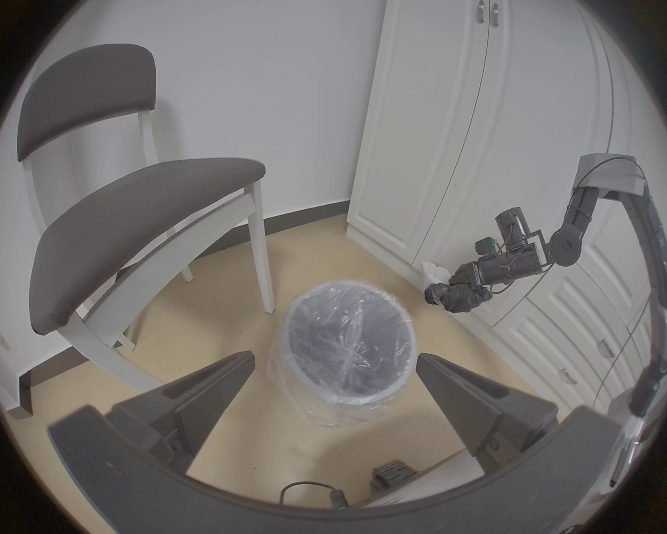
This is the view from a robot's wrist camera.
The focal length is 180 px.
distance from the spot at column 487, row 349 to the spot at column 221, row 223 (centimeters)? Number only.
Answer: 91.8
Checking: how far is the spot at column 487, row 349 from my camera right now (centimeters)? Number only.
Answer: 52.7
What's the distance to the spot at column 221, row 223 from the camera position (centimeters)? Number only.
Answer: 23.4
